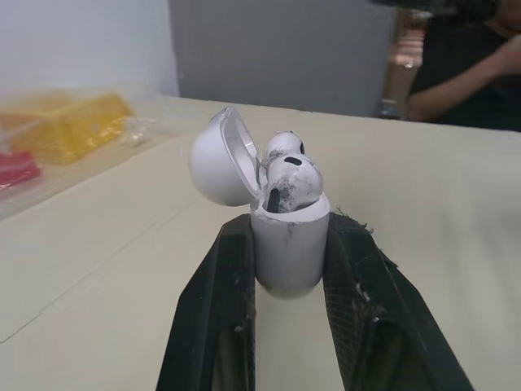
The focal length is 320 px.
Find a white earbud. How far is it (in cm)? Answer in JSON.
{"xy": [294, 189], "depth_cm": 7.6}
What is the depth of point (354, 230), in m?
0.08
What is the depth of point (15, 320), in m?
0.21
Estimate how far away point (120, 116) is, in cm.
51.2
